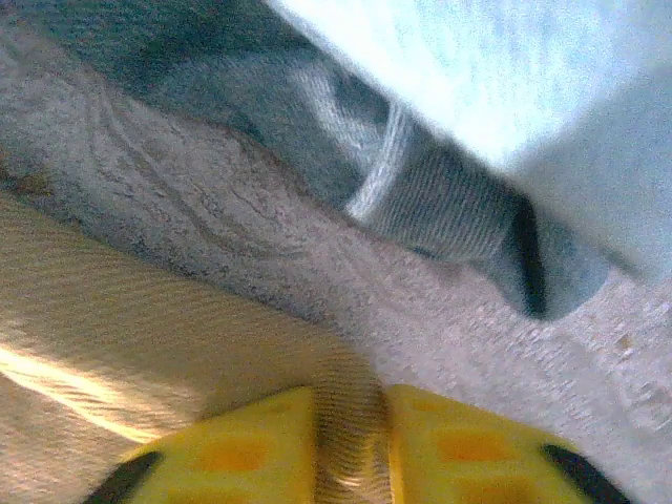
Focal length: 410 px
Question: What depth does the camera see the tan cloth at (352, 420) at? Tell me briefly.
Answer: I'd estimate 96 mm.

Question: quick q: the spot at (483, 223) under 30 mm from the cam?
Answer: no

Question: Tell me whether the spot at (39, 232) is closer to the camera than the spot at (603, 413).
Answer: yes

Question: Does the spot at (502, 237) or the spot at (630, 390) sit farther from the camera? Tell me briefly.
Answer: The spot at (630, 390).

